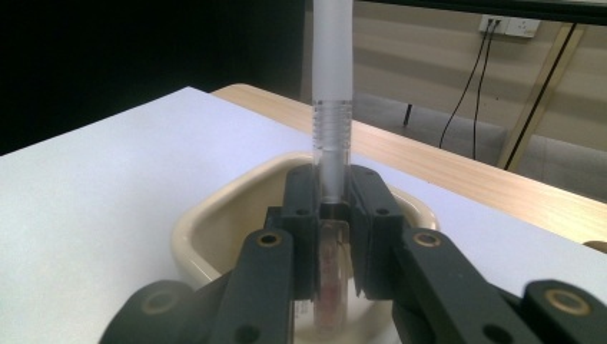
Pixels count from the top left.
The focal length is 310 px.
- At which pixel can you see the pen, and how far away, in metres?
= <332, 108>, 0.090 metres
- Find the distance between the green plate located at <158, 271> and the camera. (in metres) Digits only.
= Not visible.
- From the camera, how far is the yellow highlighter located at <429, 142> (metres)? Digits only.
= Can't see any yellow highlighter.
